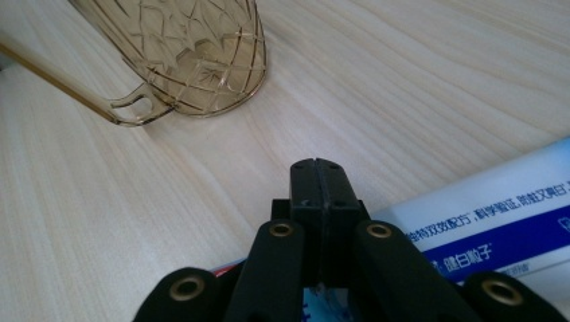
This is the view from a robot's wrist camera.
distance camera the spot at pixel <386, 251>
Use inches. Leave out the unit.

2.5

Give me the range from the camera to the spot at pixel <563, 95>. Use inches. Leave out the unit.

5.4

Out of the spot at pixel <74, 69> and the spot at pixel <139, 117>, which is closer in?

spot at pixel <139, 117>

distance camera the spot at pixel <105, 203>
Use inches. Leave out the unit.

6.0

Any idea how far the spot at pixel <563, 95> is from the spot at pixel <456, 130>, in inches? Leave out the unit.

2.1

